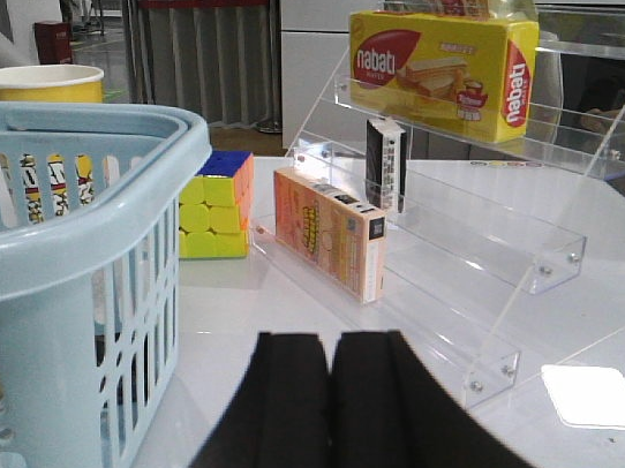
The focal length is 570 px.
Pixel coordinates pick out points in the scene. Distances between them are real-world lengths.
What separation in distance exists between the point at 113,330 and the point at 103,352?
11 millimetres

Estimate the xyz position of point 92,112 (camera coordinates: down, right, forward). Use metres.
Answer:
(-0.081, -0.146, 0.380)

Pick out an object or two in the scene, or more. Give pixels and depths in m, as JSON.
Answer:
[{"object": "orange box", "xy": [328, 232], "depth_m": 0.521}, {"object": "nabati box", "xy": [438, 67], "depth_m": 0.481}, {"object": "basket wall", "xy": [58, 246], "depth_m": 0.197}, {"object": "colour cube", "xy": [216, 205], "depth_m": 0.559}]

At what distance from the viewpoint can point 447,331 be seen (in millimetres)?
474

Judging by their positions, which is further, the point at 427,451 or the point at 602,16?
the point at 602,16

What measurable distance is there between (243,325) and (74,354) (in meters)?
0.250

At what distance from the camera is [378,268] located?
496 millimetres

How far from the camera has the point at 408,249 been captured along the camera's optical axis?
2.010 feet

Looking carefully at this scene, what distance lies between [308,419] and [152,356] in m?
0.278

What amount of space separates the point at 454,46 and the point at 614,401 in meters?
0.291

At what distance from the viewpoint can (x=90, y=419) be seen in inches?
10.18

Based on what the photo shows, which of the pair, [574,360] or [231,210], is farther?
[231,210]

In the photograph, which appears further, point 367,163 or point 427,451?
point 367,163

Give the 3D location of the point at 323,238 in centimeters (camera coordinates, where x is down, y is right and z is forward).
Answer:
(0.4, 1.0, 53.0)

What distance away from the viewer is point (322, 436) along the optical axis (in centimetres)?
8.4

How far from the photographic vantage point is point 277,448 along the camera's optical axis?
0.081 meters

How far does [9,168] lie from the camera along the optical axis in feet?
1.291

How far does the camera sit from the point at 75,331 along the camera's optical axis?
23.1 centimetres
